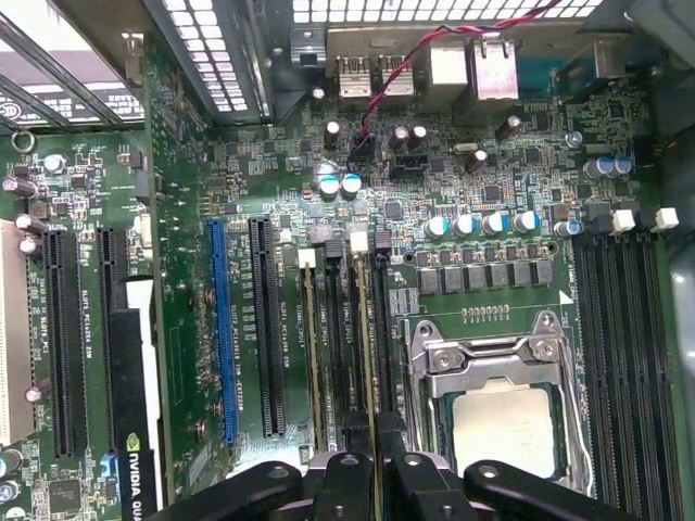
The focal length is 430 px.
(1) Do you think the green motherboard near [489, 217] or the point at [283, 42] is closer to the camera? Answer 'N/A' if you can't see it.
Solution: The point at [283, 42].
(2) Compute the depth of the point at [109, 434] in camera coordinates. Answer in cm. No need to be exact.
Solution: 17 centimetres.
